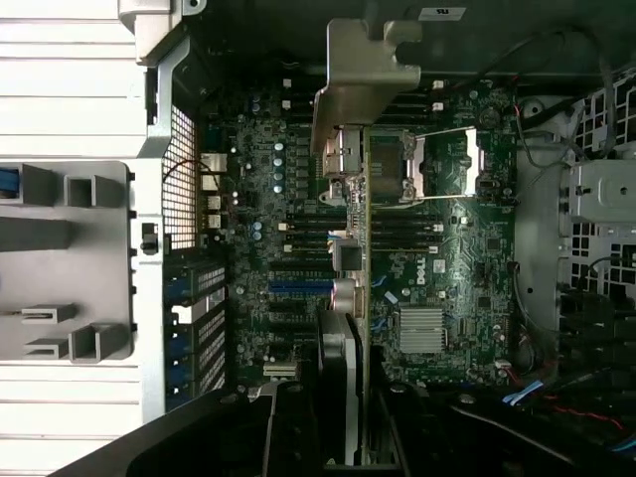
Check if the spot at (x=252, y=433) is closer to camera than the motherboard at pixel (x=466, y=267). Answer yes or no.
Yes
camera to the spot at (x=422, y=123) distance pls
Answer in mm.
380 millimeters
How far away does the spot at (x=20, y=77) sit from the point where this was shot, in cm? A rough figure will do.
41 centimeters
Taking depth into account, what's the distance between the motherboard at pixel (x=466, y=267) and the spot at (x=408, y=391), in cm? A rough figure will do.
30 centimeters
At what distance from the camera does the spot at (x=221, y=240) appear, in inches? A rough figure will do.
15 inches
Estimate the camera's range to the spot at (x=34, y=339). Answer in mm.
405 millimeters
